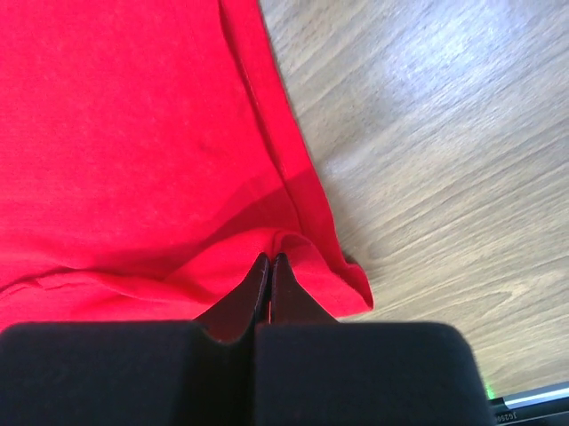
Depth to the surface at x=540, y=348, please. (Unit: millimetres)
236 millimetres
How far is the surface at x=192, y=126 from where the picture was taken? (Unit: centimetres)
16.3 centimetres
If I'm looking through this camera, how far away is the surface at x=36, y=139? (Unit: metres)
0.176 metres
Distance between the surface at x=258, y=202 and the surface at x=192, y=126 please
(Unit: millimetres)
50 millimetres
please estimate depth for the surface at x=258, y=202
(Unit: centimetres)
18.3 centimetres
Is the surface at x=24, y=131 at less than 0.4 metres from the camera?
yep
